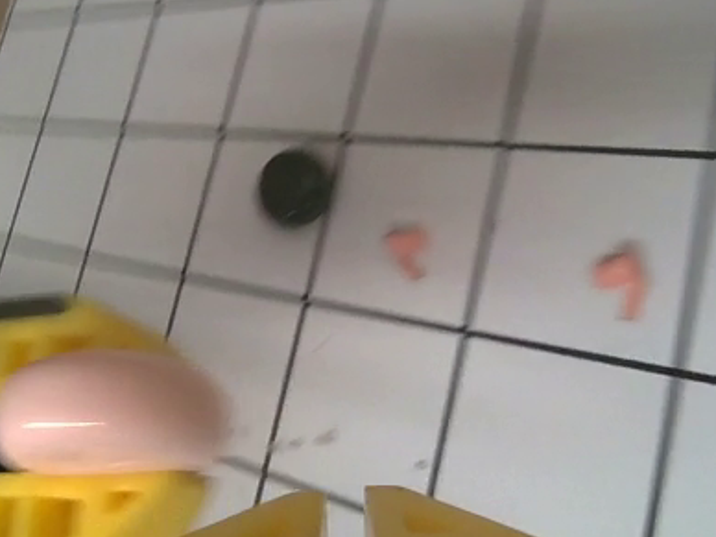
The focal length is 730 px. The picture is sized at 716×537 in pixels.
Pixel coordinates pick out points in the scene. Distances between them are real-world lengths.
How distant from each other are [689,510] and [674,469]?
17 mm

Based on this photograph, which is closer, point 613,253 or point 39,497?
point 39,497

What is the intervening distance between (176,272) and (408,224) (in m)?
0.169

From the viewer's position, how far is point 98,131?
1.814 feet

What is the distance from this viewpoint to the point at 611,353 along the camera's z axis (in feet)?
1.106

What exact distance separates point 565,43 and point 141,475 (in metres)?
0.321

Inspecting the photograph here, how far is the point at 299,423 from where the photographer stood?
0.408m

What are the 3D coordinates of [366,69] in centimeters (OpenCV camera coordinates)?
(0.5, -12.1, 44.2)

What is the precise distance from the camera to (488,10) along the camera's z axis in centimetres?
41.0

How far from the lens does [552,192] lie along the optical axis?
0.368 meters

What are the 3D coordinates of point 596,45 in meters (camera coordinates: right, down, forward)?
(0.122, -0.114, 0.374)

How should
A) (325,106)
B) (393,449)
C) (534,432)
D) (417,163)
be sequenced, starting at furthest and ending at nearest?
(325,106) > (417,163) > (393,449) > (534,432)

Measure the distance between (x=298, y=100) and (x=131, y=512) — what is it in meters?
0.350

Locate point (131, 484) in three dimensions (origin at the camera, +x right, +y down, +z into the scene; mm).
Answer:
(-48, 45, 152)

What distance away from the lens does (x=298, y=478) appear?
40.0 cm

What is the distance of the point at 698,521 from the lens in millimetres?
306

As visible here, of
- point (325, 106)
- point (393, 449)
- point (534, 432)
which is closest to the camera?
point (534, 432)

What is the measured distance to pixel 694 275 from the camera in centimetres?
32.8

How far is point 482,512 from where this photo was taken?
34.9cm

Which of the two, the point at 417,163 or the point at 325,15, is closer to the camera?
the point at 417,163

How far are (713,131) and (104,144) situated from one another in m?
0.413

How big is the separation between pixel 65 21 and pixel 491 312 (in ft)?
1.517
